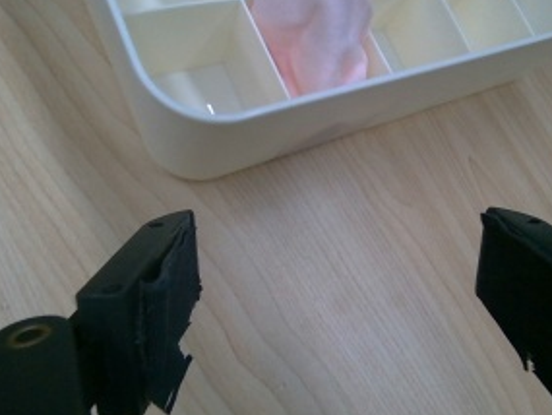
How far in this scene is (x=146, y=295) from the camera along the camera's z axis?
0.071 meters

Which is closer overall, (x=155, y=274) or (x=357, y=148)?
(x=155, y=274)

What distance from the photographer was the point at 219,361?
0.189 m

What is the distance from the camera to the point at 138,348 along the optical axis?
69 millimetres

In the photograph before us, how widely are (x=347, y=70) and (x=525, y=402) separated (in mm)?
205

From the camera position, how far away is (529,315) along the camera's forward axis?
3.02 inches

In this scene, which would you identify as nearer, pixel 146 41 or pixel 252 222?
pixel 146 41

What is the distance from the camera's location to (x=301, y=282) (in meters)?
0.209

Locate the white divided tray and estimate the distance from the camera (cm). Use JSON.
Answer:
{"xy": [214, 142], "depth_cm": 15.6}

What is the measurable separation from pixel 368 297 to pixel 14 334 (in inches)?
7.00

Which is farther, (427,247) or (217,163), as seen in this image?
(427,247)

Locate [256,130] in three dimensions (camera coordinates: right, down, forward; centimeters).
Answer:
(-0.7, -2.8, 15.6)

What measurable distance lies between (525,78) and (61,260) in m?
0.325

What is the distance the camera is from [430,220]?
242 millimetres

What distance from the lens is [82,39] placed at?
0.213 metres

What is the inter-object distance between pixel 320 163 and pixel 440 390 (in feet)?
0.444

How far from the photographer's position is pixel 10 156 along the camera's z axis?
0.620 feet

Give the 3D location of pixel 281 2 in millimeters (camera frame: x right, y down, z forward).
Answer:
(3, -89, 183)
